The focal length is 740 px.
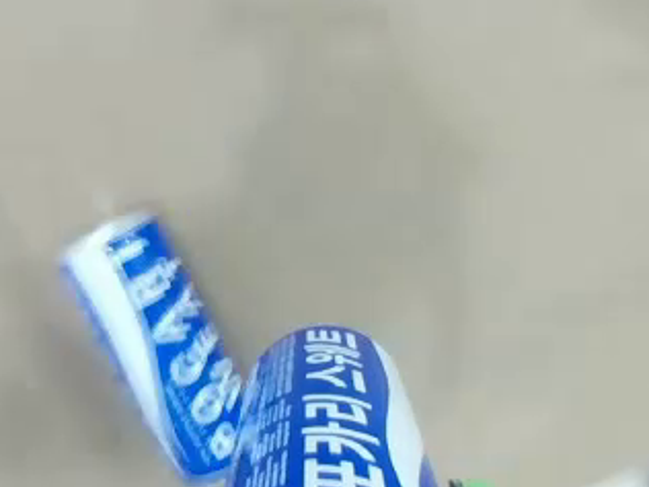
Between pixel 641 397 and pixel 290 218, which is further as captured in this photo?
pixel 641 397

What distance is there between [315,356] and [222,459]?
0.597 ft

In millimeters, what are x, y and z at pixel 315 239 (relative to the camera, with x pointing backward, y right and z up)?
(-382, -5, 2)

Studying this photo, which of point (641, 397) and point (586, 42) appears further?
point (641, 397)

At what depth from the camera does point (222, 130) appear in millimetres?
367

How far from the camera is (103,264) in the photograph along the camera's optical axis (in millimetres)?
322

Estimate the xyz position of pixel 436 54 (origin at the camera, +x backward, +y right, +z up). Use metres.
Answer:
(-0.370, 0.057, 0.097)

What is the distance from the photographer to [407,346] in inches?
15.66

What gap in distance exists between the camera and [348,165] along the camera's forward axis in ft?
1.236

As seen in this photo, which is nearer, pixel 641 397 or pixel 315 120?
pixel 315 120

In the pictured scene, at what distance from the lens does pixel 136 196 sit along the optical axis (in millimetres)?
369

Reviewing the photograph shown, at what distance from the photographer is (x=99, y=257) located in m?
0.322

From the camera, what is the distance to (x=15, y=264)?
1.208 feet

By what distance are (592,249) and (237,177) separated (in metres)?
0.198

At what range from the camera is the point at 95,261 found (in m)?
0.322

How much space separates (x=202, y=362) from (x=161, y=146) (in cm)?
11.0

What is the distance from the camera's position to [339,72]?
0.367 meters

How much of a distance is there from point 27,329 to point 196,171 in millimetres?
125

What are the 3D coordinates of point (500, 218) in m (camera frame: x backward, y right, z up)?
(-0.390, 0.093, 0.014)

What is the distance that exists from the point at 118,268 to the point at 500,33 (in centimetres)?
22.4

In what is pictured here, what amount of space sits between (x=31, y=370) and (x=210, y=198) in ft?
0.448
